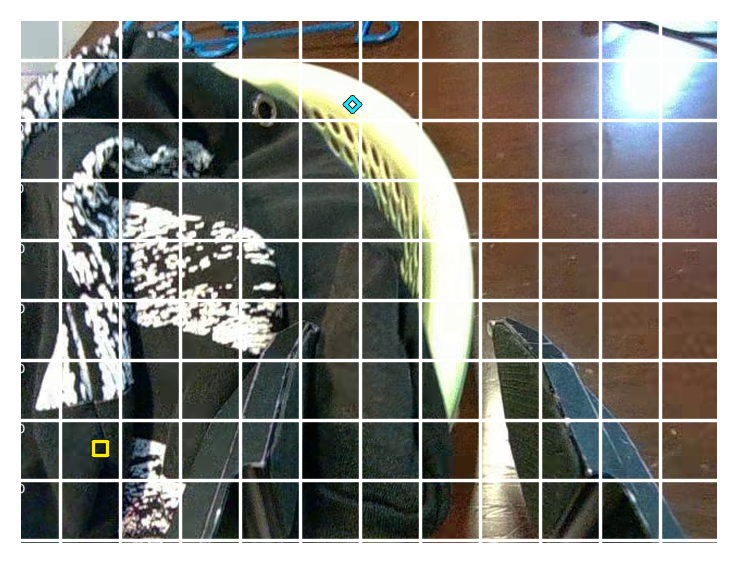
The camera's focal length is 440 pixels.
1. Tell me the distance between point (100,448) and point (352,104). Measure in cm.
18.2 centimeters
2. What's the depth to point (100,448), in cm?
11.3 centimeters
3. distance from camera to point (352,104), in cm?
22.3 centimeters
